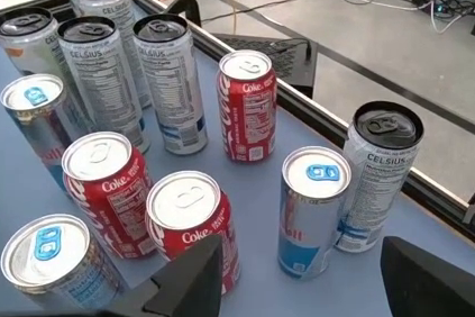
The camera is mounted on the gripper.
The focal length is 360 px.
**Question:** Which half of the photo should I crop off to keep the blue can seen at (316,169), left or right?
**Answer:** left

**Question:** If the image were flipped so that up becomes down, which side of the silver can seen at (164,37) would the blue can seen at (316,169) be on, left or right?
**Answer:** right

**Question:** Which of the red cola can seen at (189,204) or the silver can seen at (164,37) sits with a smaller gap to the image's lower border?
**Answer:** the red cola can

